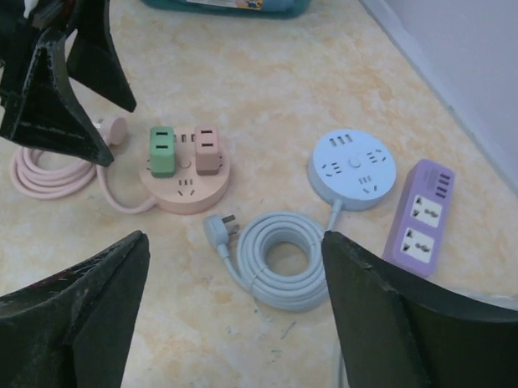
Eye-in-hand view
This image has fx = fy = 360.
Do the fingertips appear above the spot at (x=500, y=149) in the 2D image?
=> No.
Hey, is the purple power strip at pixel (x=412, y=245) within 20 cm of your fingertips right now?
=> No.
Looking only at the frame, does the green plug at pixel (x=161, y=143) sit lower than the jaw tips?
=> No.
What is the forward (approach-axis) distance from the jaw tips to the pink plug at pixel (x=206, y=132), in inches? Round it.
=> Roughly 9 in ahead of the tips.
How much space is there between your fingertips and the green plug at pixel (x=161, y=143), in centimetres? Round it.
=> Around 26 cm, I'd say.
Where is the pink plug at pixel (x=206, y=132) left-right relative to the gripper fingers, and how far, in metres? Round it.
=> Looks like 0.04 m to the left.
